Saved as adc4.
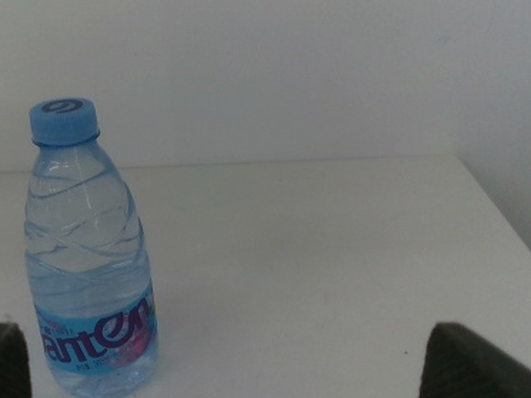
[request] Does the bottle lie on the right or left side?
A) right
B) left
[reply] B
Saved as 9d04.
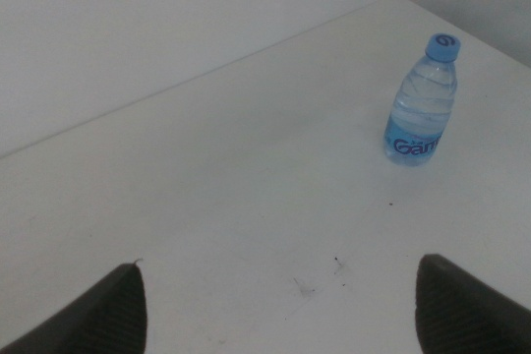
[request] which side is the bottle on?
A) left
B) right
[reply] B
